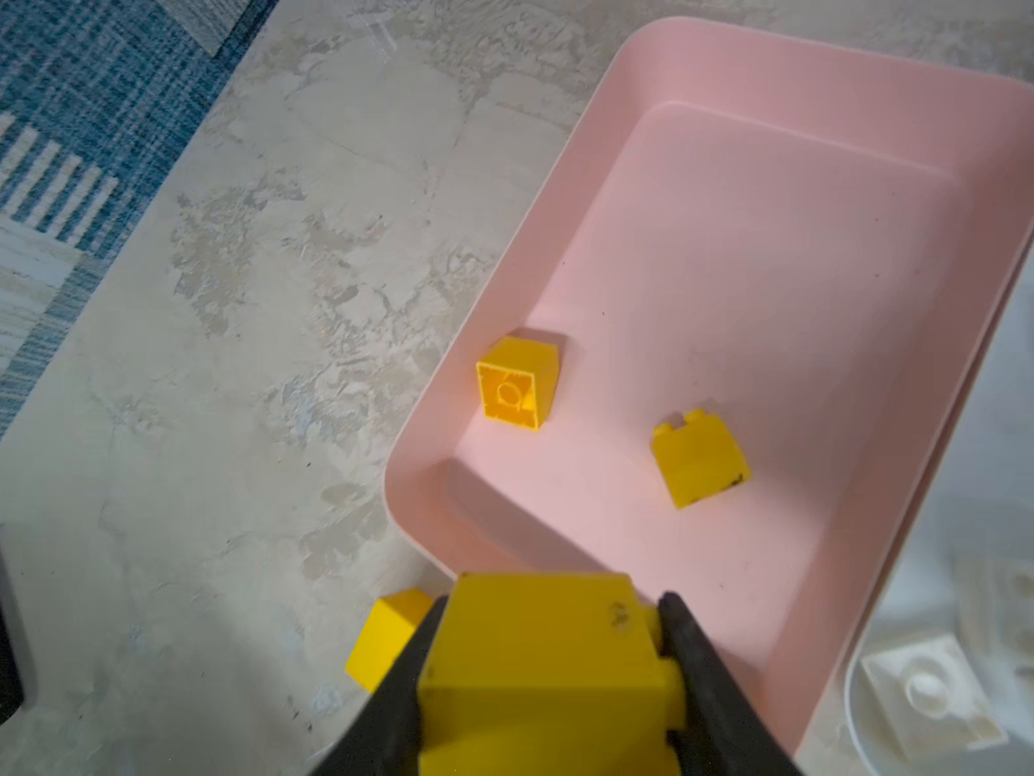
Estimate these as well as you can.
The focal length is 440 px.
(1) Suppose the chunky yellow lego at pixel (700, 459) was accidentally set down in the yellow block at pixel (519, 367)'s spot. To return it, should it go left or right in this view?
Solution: Right
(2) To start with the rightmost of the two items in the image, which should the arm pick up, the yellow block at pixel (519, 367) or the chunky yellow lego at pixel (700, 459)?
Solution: The chunky yellow lego
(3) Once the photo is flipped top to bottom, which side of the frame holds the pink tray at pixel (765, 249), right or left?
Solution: Right
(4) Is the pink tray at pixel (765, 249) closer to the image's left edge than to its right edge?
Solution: No
